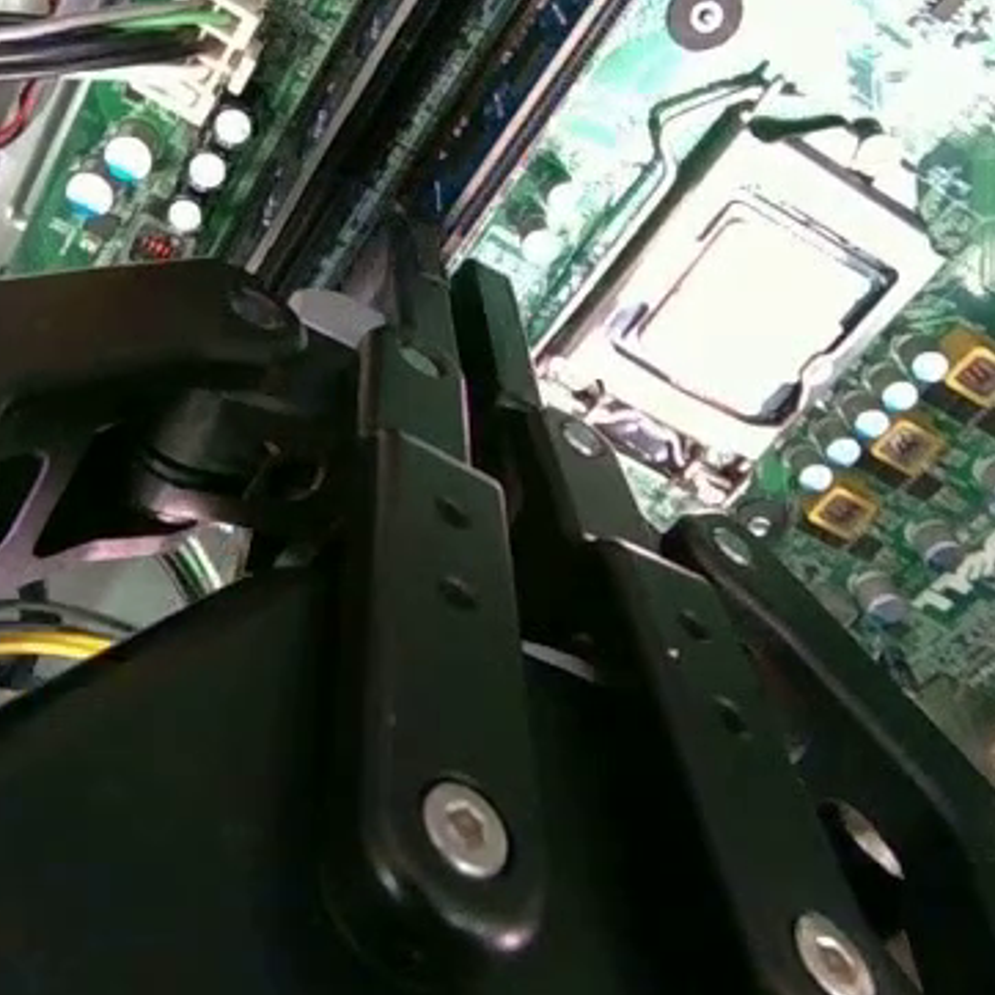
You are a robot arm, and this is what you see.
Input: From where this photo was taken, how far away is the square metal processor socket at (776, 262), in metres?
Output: 0.190 m
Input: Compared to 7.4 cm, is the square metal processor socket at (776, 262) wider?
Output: no
